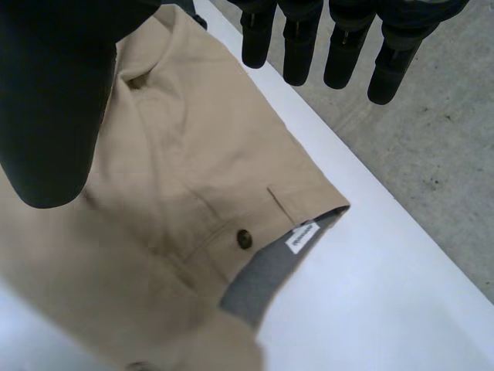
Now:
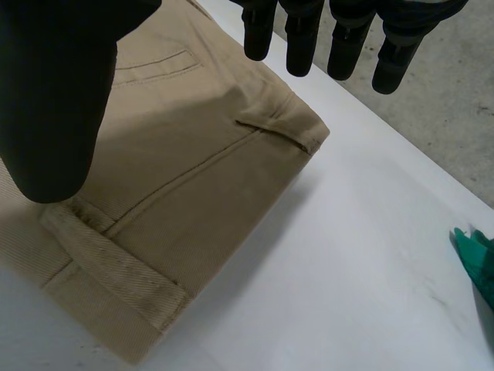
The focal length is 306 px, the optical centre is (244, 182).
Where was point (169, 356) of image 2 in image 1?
out of view
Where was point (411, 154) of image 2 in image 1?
[464, 293]
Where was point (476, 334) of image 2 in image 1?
out of view
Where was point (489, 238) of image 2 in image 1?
out of view
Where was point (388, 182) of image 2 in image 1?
[433, 337]
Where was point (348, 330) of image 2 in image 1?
out of view
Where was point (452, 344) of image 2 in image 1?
out of view
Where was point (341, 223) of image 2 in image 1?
out of view
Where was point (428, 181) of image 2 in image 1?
[479, 332]
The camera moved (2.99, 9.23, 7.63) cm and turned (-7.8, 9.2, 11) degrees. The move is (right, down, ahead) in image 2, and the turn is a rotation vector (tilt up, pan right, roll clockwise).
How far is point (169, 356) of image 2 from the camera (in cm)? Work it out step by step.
Same point in image 1: out of view, so can't triangulate
Depth ≈ 11.1 cm
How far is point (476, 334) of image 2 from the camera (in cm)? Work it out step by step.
Same point in image 1: out of view, so can't triangulate
Depth ≈ 22.2 cm
